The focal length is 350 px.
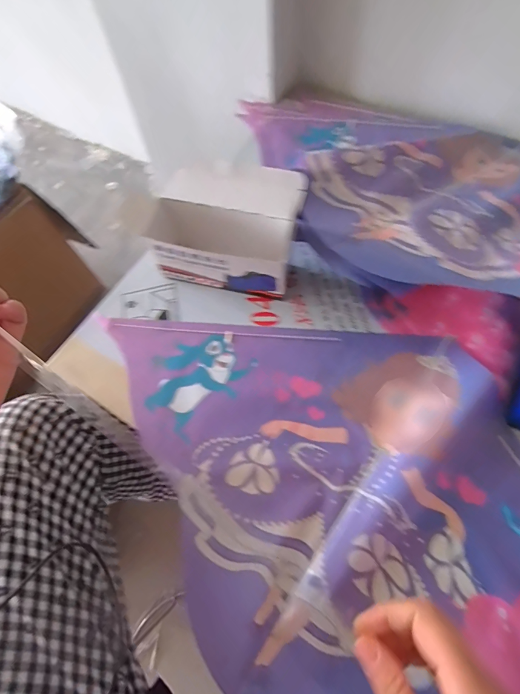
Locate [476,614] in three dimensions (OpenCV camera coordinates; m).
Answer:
(0.244, 0.302, 0.401)

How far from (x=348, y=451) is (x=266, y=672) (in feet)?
0.850

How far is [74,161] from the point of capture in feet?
4.380

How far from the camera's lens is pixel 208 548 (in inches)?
17.19

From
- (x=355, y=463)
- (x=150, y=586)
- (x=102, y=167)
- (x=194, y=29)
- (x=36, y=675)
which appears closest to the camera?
(x=36, y=675)

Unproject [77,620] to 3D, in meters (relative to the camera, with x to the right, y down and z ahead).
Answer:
(-0.187, 0.281, 0.364)

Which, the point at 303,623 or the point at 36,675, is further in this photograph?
the point at 303,623

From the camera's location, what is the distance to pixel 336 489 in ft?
1.508

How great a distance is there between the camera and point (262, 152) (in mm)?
690

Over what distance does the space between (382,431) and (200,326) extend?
1.026 feet

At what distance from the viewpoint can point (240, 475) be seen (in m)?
0.472

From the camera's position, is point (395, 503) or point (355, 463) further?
point (355, 463)

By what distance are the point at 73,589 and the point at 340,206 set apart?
1.970 ft

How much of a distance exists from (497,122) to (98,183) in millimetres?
1275

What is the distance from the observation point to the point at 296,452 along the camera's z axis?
0.478 m

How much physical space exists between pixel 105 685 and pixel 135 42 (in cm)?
139.6

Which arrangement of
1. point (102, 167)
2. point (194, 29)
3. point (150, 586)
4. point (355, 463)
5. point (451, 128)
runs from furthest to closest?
point (102, 167)
point (194, 29)
point (150, 586)
point (451, 128)
point (355, 463)

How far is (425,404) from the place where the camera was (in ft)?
1.598

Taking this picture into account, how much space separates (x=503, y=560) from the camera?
0.429 meters

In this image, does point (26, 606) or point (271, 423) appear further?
point (271, 423)

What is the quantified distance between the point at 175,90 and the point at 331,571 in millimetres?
1318

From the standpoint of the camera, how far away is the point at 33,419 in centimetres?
43.7

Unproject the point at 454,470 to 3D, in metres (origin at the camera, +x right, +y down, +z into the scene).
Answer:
(0.249, 0.157, 0.453)
